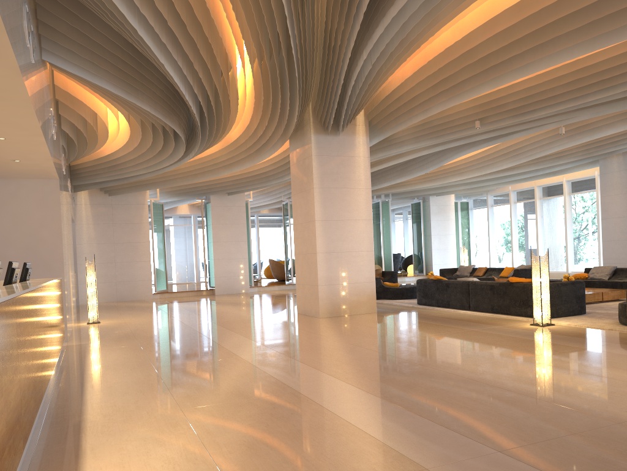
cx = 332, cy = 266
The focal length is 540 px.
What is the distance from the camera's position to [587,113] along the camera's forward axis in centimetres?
969

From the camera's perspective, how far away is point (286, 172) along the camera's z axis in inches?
610

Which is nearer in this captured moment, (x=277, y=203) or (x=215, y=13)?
(x=215, y=13)

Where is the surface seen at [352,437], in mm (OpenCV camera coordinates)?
(134, 1102, 3513)

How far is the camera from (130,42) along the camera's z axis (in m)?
6.67

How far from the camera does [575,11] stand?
624 cm

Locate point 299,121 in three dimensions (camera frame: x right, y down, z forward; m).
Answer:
(-0.63, -2.77, 10.33)

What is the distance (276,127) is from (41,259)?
5.03 meters

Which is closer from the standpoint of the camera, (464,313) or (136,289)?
(464,313)

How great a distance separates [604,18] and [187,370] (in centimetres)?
615

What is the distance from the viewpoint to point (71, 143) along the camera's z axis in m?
12.5

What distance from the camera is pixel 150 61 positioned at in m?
7.69

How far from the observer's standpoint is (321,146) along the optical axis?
1047 cm

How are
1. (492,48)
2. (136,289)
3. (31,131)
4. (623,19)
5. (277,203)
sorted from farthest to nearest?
(277,203) → (136,289) → (492,48) → (623,19) → (31,131)

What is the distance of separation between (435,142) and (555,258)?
1076 centimetres

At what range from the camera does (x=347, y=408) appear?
418 cm

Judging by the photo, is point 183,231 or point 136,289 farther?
point 183,231

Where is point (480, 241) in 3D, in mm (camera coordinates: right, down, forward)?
(6591, -1105, 24074)

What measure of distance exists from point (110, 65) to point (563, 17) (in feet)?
18.4

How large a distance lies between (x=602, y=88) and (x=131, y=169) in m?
10.8

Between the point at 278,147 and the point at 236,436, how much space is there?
882cm

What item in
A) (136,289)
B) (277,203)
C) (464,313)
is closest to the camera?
(464,313)

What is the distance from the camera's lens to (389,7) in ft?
17.6
